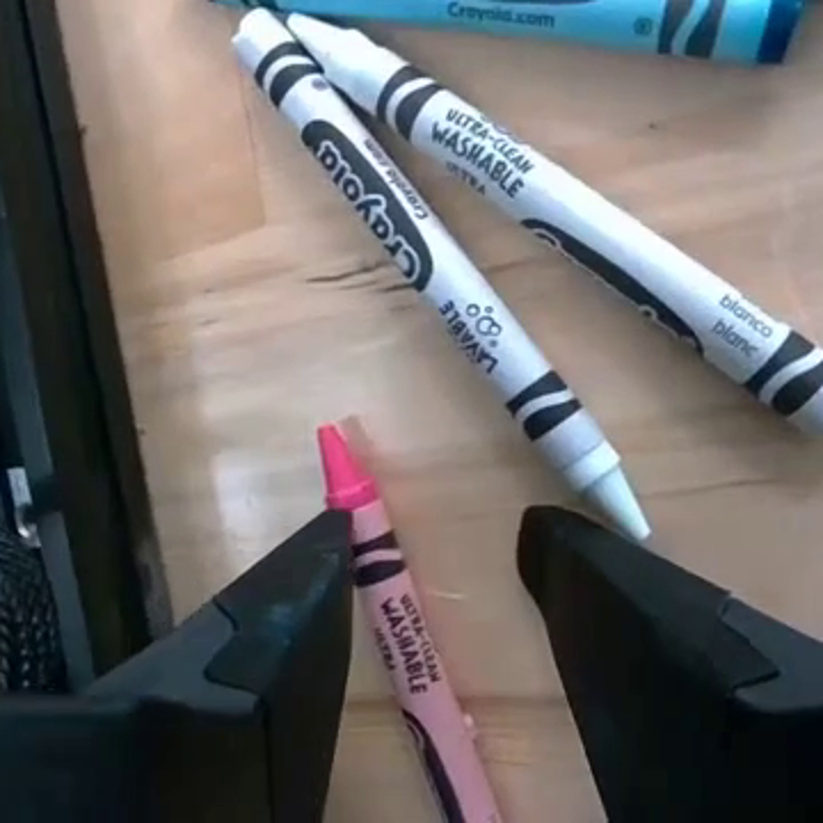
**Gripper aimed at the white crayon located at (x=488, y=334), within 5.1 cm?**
Yep.

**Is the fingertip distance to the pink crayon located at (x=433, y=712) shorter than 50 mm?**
Yep.

